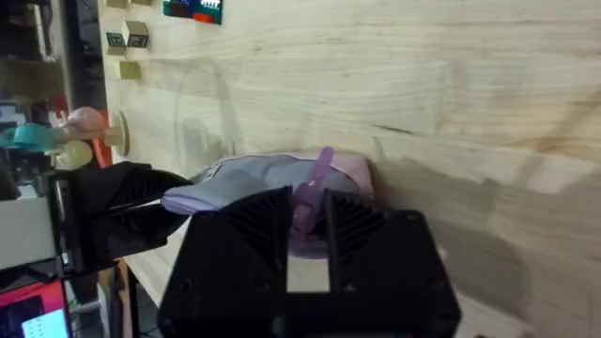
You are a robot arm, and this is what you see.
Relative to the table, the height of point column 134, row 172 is 4.3 inches.
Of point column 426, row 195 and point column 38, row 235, point column 426, row 195 is lower.
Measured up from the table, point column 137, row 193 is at 4.3 inches.
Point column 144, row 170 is 4.0 inches above the table.
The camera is 8.0 inches above the table.
